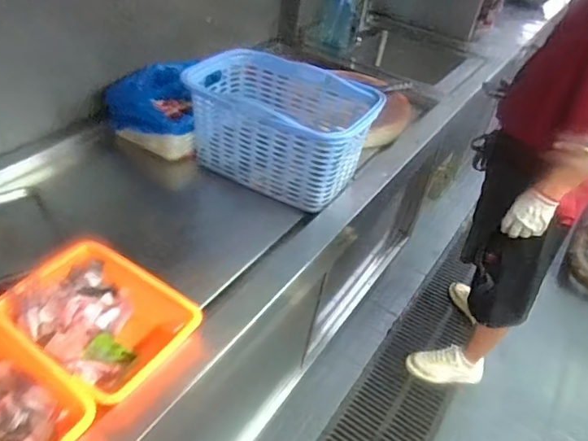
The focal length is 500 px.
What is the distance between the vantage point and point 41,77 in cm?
122.2

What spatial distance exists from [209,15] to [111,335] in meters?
1.10

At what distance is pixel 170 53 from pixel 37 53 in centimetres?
46.0

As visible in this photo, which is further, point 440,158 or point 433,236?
point 433,236

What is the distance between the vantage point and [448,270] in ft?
7.31

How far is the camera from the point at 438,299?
210.8 centimetres

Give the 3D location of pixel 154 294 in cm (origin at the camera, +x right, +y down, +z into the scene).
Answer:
(-27.4, 14.6, 97.7)

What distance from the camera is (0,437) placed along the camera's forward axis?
698 millimetres

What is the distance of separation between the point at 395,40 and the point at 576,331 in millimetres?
1455

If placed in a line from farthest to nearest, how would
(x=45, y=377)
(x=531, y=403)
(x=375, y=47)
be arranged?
(x=375, y=47), (x=531, y=403), (x=45, y=377)

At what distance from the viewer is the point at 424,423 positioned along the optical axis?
167.8 cm

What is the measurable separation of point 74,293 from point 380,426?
112.4cm

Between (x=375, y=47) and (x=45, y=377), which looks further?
(x=375, y=47)

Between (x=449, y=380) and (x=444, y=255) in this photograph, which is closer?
(x=449, y=380)

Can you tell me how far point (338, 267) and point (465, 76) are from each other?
0.90 m

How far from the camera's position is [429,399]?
69.21 inches

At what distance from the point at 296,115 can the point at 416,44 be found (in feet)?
3.64

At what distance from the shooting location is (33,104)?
124.1 cm

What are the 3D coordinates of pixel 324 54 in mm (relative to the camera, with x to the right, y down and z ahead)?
(125, -671, 2050)

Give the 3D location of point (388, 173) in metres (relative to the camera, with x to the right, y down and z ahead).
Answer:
(0.246, -0.122, 1.326)

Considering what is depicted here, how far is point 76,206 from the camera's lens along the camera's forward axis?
1431 mm

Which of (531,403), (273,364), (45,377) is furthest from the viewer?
(531,403)

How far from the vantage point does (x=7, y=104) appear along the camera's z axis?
1.18 metres
